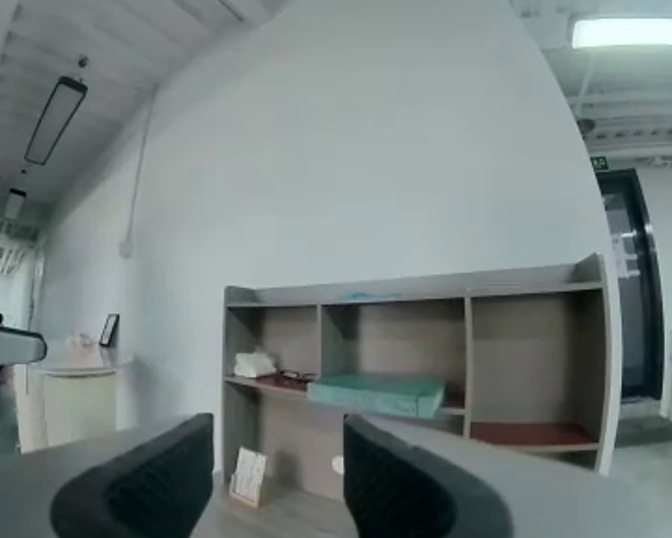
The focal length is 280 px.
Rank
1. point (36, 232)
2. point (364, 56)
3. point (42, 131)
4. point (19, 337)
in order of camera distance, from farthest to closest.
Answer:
point (36, 232) > point (42, 131) > point (364, 56) > point (19, 337)

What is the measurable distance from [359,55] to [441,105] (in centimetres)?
37.6

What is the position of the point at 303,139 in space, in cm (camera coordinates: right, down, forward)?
(-9.8, -43.7, 90.1)

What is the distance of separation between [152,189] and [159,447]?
1.635 metres

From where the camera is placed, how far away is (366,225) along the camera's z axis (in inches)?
29.99

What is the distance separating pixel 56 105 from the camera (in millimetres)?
1054

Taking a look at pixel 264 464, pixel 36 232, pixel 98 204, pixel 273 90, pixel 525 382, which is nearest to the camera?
pixel 525 382

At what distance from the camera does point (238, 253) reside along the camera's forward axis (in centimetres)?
94.4

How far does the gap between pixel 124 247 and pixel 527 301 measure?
5.919ft

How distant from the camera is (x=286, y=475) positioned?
0.717 m

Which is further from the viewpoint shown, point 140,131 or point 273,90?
point 140,131

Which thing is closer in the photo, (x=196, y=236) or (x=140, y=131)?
(x=196, y=236)

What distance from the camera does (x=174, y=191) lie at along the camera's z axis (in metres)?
1.194

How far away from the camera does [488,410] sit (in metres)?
0.564

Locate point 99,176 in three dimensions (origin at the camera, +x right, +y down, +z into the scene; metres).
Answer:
(-1.955, -0.827, 1.809)

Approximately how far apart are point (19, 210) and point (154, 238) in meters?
3.080

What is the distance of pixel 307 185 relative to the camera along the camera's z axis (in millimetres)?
865

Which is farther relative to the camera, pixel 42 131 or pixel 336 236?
pixel 42 131

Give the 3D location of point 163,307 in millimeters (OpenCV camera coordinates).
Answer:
(-764, 170, 1093)

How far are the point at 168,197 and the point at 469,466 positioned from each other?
4.865 ft

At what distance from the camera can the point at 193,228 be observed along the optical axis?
108.0 cm

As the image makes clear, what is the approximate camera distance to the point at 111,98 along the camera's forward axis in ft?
4.922

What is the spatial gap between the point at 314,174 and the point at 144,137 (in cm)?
144.3
